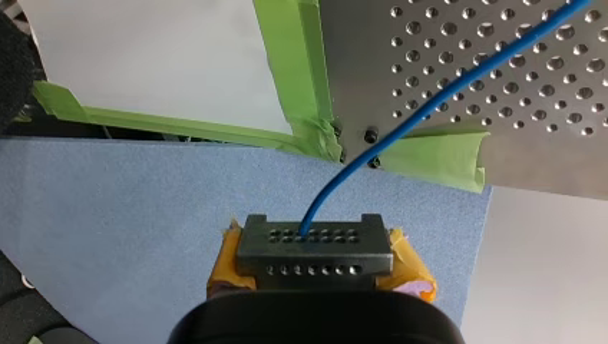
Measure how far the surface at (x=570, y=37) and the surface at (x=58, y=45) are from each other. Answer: 403 millimeters
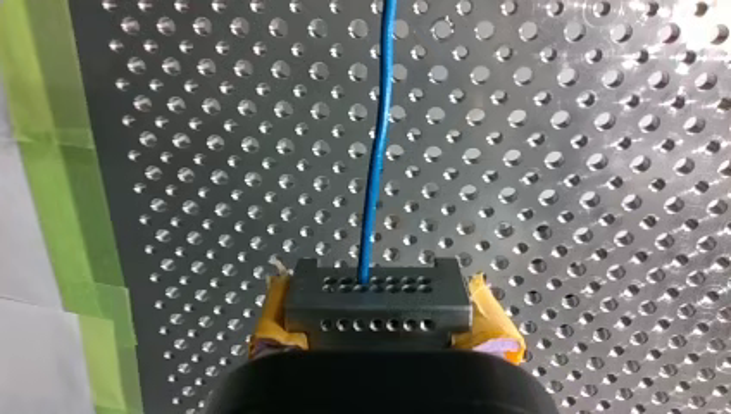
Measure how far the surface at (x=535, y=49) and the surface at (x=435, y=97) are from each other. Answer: 50 millimeters
